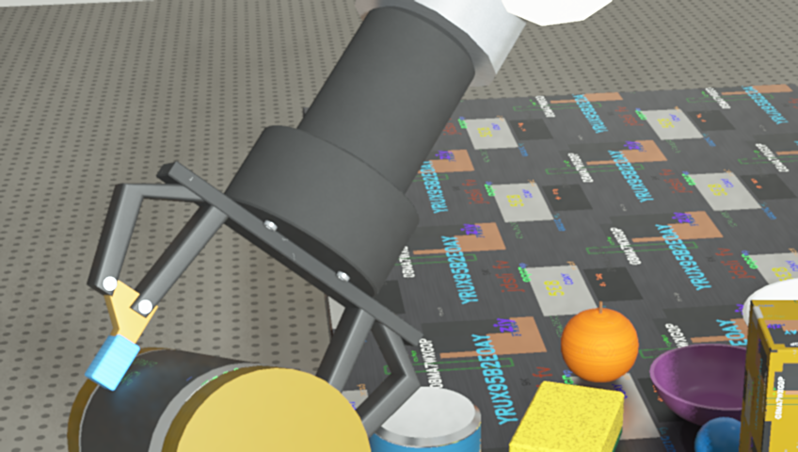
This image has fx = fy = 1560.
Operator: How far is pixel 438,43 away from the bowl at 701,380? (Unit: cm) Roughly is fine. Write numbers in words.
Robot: Seventy-four centimetres
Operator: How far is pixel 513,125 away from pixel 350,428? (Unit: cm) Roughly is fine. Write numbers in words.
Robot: One hundred forty centimetres
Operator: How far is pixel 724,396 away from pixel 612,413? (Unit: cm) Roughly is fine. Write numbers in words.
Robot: Thirteen centimetres
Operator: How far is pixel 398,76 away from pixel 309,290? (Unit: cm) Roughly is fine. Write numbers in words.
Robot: Two hundred fifty-eight centimetres
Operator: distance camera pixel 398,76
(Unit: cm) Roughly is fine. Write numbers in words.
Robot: Fifty-eight centimetres
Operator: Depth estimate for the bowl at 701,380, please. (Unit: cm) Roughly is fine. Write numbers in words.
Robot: One hundred twenty-six centimetres
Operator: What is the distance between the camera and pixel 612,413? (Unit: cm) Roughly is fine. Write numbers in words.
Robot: One hundred sixteen centimetres
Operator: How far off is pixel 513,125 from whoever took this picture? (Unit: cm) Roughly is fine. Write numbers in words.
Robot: One hundred eighty-six centimetres
